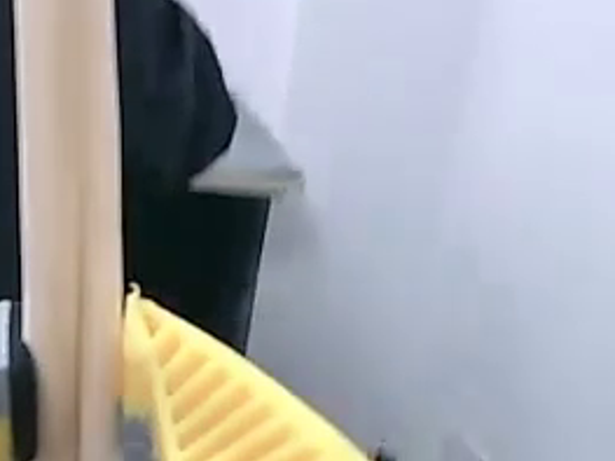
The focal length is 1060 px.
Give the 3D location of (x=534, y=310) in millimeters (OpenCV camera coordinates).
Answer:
(281, 98, 1430)

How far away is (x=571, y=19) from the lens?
1.355 metres

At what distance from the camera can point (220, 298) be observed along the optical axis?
1.675 metres

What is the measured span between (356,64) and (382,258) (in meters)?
0.305

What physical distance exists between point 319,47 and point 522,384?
0.555 metres

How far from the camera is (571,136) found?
1353 mm

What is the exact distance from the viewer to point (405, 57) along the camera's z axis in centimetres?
160.3

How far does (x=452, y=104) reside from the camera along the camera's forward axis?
1.620 meters

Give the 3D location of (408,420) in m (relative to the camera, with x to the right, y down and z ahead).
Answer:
(0.152, 0.294, 1.741)

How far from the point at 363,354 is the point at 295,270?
16.9 cm

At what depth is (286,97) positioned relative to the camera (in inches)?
64.67

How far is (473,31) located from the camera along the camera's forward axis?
1563 millimetres

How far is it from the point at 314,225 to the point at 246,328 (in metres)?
0.196

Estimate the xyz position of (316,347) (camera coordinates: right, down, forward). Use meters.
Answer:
(0.013, 0.187, 1.751)

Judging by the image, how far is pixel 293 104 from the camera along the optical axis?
164.1 cm

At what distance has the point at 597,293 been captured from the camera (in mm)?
1308
